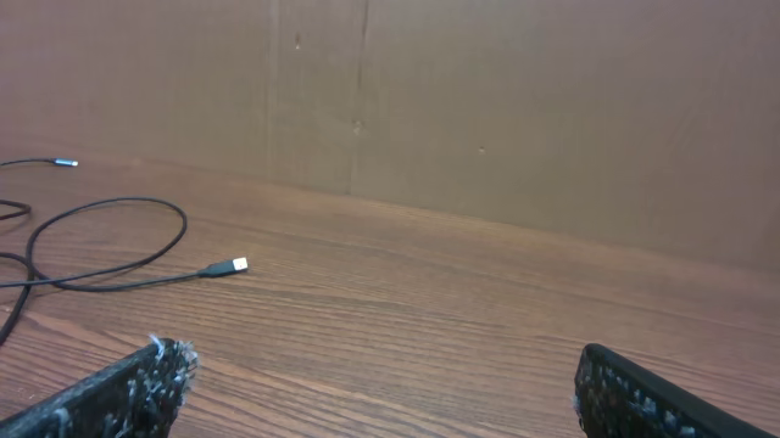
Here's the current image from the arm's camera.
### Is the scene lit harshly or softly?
The lighting is soft and fairly even, with no harsh shadows.

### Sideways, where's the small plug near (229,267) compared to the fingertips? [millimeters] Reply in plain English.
Roughly 171 millimeters to the left for the small plug near (229,267).

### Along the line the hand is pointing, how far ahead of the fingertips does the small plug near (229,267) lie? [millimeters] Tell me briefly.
291 millimeters from the fingertips.

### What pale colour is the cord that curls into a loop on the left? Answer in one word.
Black

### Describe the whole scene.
A wood-grain surface with a plain brownish panel behind it fills most of the view. Thin dark cable lies at the left, with a loop and two connector ends showing. Two dark gripper fingers poke in at the bottom corners, the left one with a frayed, whitish tip.

